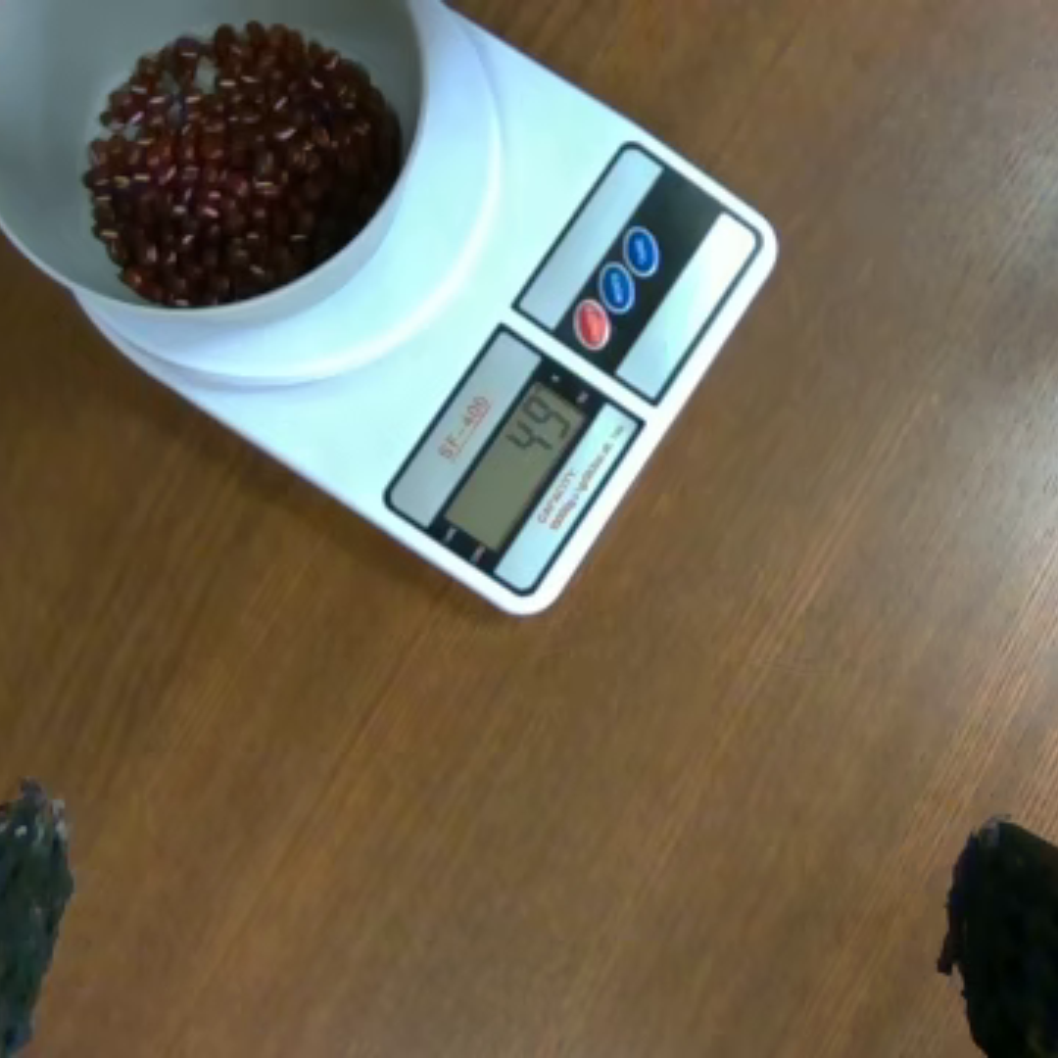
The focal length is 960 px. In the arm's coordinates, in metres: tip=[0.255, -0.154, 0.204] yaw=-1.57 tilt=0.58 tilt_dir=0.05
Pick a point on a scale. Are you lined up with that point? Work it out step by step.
Scale: pixel (501, 362)
Spot straight below the gripper: (540, 720)
Gap right in the image ≈ -0.013 m
Gap up in the image ≈ 0.112 m
Image right, in the arm's axes = (cos(yaw), sin(yaw)) = (cos(-1.57), sin(-1.57)) = (0.001, -1.000)
Image up, in the arm's axes = (-sin(yaw), cos(yaw)) = (1.000, 0.001)
Move = gap right × image right + gap up × image up = -0.013 × (0.001, -1.000) + 0.112 × (1.000, 0.001) = (0.112, 0.013) m
Target = tip + move = (0.255, -0.154) + (0.112, 0.013) = (0.367, -0.141) m
Distance to move = √(0.112² + 0.013²) = 0.113 m
Lined up (within 0.02 m)? 0.113 ≥ 0.02, so no
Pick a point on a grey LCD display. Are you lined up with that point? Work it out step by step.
Grey LCD display: pixel (527, 454)
Spot straight below the gripper: (540, 720)
Gap right in the image ≈ -0.005 m
Gap up in the image ≈ 0.084 m
Image right, in the arm's axes = (cos(yaw), sin(yaw)) = (cos(-1.57), sin(-1.57)) = (0.001, -1.000)
Image up, in the arm's axes = (-sin(yaw), cos(yaw)) = (1.000, 0.001)
Move = gap right × image right + gap up × image up = -0.005 × (0.001, -1.000) + 0.084 × (1.000, 0.001) = (0.084, 0.005) m
Target = tip + move = (0.255, -0.154) + (0.084, 0.005) = (0.339, -0.149) m
Distance to move = √(0.084² + 0.005²) = 0.084 m
Lined up (within 0.02 m)? 0.084 ≥ 0.02, so no
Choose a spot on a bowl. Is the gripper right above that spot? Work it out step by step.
Bowl: pixel (57, 48)
Spot straight below the gripper: (540, 720)
Gap right in the image ≈ -0.136 m
Gap up in the image ≈ 0.188 m
Image right, in the arm's axes = (cos(yaw), sin(yaw)) = (cos(-1.57), sin(-1.57)) = (0.001, -1.000)
Image up, in the arm's axes = (-sin(yaw), cos(yaw)) = (1.000, 0.001)
Move = gap right × image right + gap up × image up = -0.136 × (0.001, -1.000) + 0.188 × (1.000, 0.001) = (0.188, 0.136) m
Target = tip + move = (0.255, -0.154) + (0.188, 0.136) = (0.443, -0.018) m
Distance to move = √(0.188² + 0.136²) = 0.232 m
Lined up (within 0.02 m)? 0.232 ≥ 0.02, so no
